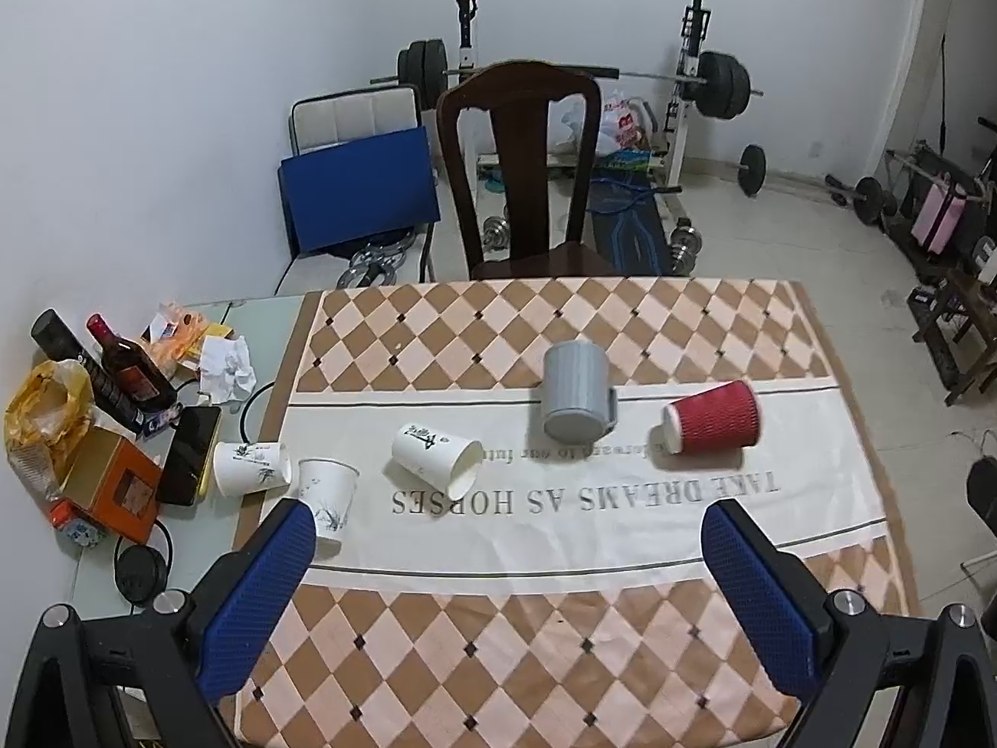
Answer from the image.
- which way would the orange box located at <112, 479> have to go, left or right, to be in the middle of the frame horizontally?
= right
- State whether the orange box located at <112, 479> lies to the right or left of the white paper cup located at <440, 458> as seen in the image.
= left
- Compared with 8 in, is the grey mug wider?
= No
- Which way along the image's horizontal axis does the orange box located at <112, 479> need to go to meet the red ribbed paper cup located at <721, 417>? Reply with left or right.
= right
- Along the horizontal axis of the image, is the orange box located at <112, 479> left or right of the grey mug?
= left
